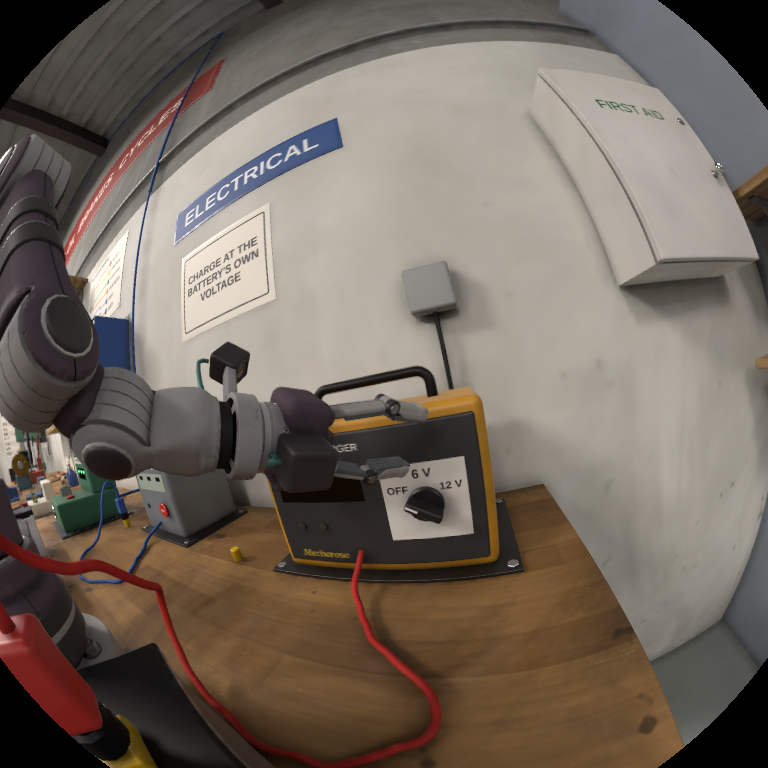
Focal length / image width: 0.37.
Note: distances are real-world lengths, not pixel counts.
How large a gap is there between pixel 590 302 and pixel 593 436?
238 mm

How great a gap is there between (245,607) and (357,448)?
0.797 ft

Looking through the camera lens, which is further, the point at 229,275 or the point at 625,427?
the point at 229,275

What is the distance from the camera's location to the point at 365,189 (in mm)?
496

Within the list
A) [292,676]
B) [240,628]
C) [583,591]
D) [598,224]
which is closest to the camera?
[292,676]

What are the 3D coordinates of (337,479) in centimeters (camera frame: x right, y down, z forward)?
(-5.0, 10.3, 29.2)

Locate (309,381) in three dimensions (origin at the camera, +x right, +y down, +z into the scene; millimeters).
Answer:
(-145, -5, 540)

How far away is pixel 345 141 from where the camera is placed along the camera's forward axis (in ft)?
1.653

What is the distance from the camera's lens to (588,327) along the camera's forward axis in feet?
1.314

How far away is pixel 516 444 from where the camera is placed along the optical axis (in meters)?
0.444

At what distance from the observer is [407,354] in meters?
0.488

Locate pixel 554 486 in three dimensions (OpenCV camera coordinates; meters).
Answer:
(0.307, 0.185, 0.425)

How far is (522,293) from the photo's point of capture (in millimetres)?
431

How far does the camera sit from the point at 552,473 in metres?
0.426

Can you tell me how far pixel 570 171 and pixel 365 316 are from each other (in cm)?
53.3

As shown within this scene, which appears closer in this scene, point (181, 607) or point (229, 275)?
point (181, 607)

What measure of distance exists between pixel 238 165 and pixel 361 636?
3.479 ft

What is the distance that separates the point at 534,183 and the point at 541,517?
0.592 meters

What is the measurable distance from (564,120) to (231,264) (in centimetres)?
80.5

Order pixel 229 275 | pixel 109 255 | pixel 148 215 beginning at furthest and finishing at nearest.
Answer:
pixel 109 255 → pixel 148 215 → pixel 229 275

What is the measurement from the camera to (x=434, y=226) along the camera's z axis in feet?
1.525

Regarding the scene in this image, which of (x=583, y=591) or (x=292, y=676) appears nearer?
(x=292, y=676)

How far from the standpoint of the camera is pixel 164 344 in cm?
67.7
